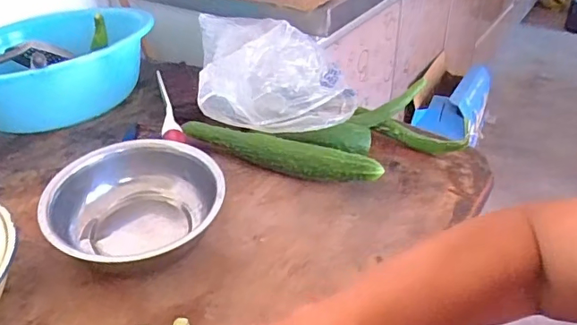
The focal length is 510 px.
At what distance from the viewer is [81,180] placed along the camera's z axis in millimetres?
589

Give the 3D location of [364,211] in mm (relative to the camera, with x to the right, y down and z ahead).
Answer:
(93, 61, 642)

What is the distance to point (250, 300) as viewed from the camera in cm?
53.3

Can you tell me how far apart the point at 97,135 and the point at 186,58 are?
43.7 centimetres

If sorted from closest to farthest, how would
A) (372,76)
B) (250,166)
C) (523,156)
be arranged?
(250,166)
(372,76)
(523,156)

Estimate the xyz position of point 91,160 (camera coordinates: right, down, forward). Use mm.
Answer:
(-241, -2, 608)

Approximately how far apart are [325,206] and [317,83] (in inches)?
9.35

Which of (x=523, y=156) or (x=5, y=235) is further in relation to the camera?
(x=523, y=156)

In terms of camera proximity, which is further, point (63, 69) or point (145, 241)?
point (63, 69)

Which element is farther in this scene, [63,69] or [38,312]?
[63,69]

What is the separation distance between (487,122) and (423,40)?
67.3cm

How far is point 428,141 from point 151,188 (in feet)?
1.262

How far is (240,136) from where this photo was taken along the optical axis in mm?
688

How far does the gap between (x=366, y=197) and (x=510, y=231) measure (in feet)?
1.011

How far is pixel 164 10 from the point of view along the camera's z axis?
1.070m

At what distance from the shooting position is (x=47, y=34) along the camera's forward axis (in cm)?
95.4

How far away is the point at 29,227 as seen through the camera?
61.0cm

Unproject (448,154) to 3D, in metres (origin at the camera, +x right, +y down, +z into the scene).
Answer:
(0.221, -0.012, 0.721)

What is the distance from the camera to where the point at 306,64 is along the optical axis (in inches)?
31.72

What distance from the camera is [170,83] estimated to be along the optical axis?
2.736 ft

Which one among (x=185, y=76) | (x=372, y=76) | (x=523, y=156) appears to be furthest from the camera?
(x=523, y=156)

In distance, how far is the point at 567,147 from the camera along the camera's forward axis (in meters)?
1.888

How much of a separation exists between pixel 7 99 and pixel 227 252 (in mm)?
435
